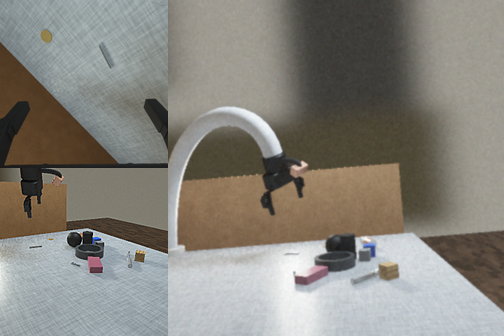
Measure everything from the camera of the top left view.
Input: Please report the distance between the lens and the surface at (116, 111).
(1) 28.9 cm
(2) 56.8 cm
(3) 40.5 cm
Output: (1) 28.9 cm
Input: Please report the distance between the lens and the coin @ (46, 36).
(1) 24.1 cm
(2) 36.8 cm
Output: (1) 24.1 cm
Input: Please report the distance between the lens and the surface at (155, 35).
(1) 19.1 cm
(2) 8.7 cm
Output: (1) 19.1 cm
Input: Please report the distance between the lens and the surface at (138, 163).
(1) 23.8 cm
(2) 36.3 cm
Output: (2) 36.3 cm
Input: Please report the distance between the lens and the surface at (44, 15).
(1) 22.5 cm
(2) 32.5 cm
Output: (1) 22.5 cm
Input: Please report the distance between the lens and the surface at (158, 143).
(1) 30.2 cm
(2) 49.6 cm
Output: (1) 30.2 cm
